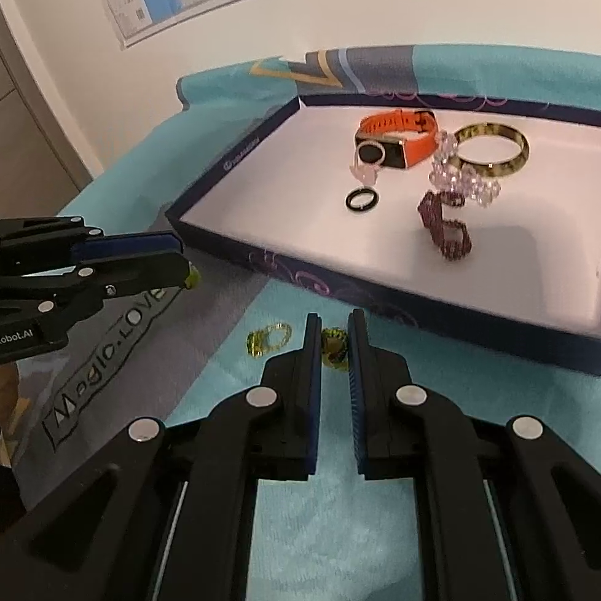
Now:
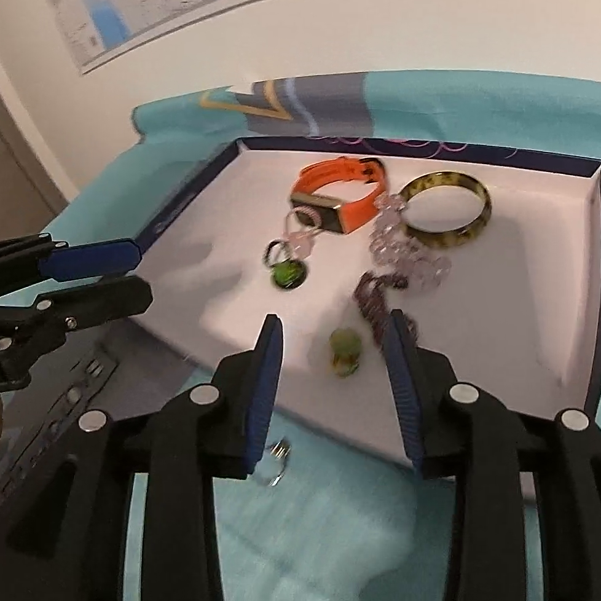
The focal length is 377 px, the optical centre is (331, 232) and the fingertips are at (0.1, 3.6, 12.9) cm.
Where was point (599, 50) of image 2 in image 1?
out of view
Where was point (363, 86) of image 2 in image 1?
[411, 57]
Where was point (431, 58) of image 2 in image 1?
[471, 33]
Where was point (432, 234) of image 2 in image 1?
[482, 166]
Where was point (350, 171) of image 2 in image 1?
[405, 122]
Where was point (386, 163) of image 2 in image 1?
[437, 115]
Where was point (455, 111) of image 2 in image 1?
[492, 79]
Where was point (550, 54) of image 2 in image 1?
[574, 33]
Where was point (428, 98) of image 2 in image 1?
[469, 67]
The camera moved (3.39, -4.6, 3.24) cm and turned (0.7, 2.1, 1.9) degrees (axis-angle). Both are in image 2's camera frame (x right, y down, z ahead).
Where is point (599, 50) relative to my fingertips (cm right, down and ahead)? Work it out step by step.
Same point in image 1: out of view, so can't triangulate
Depth: about 20.2 cm
Right of the camera: about 19.8 cm
Down from the camera: about -13.4 cm
Offset = (right, down, depth) - fingertips = (19.8, -13.4, 20.2) - (0.1, 3.6, 12.9) = (19.7, -17.0, 7.3) cm
Between the fingers? no
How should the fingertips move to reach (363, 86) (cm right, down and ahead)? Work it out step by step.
Same point in image 1: (411, 57)
Lens distortion: too large to triangulate
Depth: about 32.0 cm
Right of the camera: about 2.9 cm
Down from the camera: about -13.0 cm
Offset = (right, down, depth) - fingertips = (2.9, -13.0, 32.0) - (0.1, 3.6, 12.9) = (2.8, -16.6, 19.1) cm
Between the fingers? no
